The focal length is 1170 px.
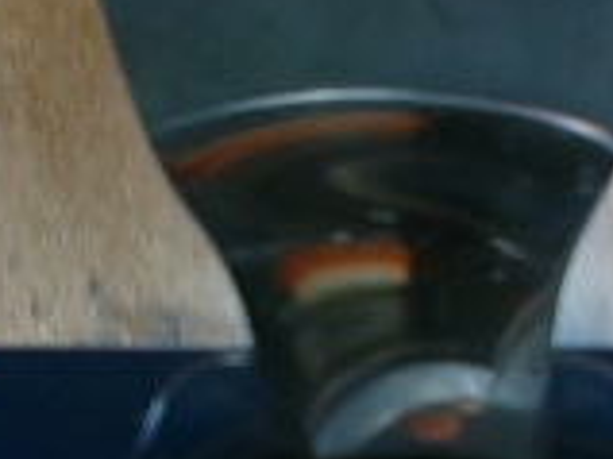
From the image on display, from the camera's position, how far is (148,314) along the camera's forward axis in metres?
0.262

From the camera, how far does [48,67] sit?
254 mm

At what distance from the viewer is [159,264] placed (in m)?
0.261

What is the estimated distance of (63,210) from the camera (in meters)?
0.257

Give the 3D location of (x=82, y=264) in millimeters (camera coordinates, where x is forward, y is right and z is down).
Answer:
(259, -49, 8)

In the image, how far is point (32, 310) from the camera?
10.17 inches

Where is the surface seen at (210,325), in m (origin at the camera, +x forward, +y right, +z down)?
(0.265, -0.022, 0.022)

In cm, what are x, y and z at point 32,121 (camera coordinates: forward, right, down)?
(25.4, -5.9, -2.3)

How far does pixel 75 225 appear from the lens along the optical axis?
0.258m

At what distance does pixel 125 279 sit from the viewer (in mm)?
261

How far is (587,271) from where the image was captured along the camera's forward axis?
0.276 m

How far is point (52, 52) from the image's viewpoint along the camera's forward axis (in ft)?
0.831
